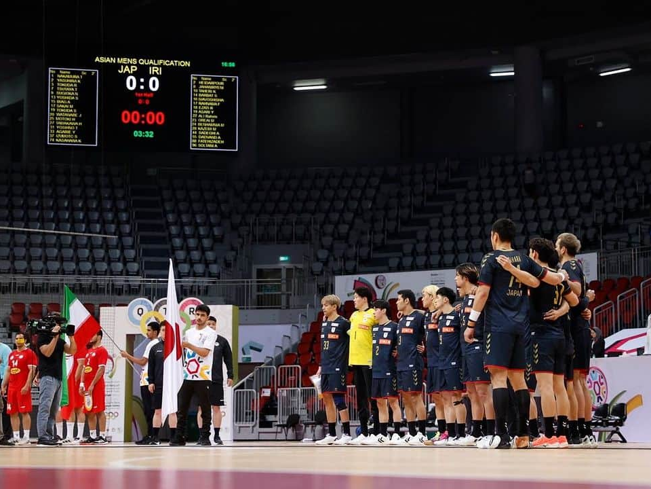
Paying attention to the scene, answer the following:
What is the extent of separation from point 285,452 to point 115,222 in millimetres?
19739

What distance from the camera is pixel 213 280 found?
26.1m

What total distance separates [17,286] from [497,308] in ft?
59.9

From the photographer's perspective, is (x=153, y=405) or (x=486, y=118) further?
(x=486, y=118)

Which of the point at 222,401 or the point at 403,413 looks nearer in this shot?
the point at 222,401

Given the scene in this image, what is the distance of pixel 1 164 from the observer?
1176 inches

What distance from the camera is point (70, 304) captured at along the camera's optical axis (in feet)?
54.9

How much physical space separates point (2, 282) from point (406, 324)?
15.1 meters

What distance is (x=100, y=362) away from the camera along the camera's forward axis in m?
16.2

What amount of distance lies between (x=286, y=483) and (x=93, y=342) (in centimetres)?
1184

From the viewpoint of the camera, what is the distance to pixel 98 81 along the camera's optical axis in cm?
2677

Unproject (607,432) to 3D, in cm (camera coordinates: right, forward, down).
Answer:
(390, 1499, 260)

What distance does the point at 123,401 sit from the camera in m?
17.6

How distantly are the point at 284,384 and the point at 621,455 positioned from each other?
46.8 ft

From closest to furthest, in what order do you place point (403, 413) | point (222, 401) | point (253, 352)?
point (222, 401) < point (403, 413) < point (253, 352)

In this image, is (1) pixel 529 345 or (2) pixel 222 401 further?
(2) pixel 222 401

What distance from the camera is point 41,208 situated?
28477 millimetres

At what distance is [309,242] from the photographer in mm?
29278

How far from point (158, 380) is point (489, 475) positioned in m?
10.8

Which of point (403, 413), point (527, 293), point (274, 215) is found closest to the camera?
point (527, 293)

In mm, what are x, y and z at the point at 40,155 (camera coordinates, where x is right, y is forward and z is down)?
(-8248, 31155, -2560)

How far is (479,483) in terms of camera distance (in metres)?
4.80

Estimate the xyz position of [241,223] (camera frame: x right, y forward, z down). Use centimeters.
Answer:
(-231, 2985, -57)
